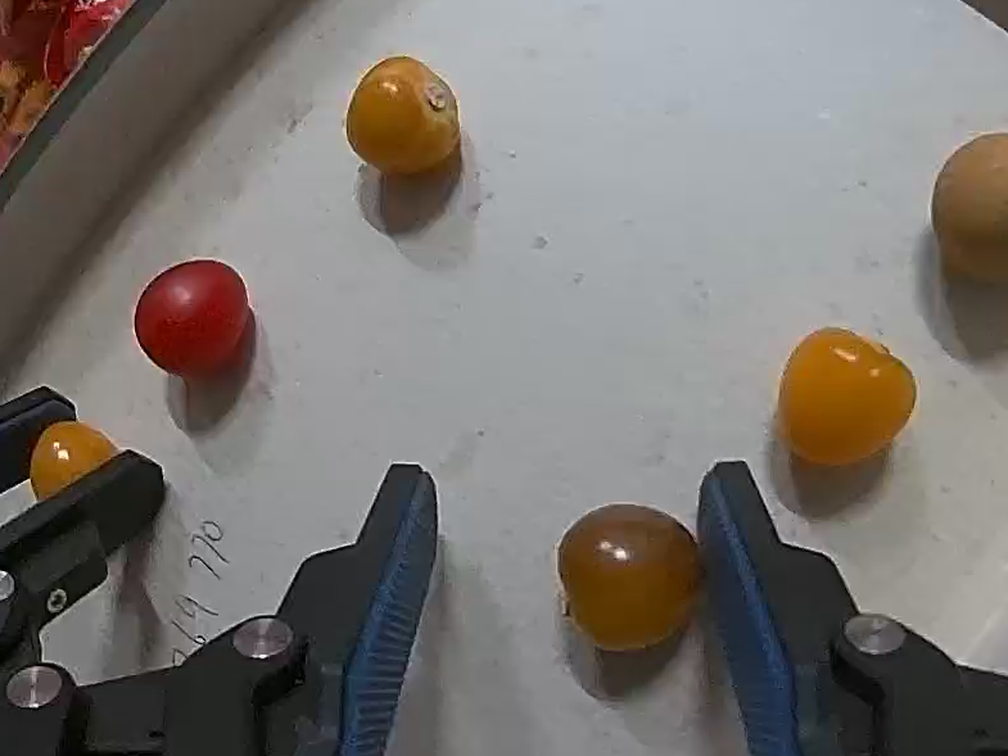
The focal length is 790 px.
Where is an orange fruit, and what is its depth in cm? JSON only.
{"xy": [402, 116], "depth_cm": 13.9}
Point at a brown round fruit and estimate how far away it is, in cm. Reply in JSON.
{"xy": [1007, 206], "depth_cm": 10.9}
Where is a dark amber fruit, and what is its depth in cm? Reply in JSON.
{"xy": [628, 574], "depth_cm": 10.8}
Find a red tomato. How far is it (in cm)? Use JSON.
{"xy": [193, 313], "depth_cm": 13.7}
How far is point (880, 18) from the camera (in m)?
0.145
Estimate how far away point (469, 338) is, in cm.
14.4
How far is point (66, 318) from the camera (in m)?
0.167
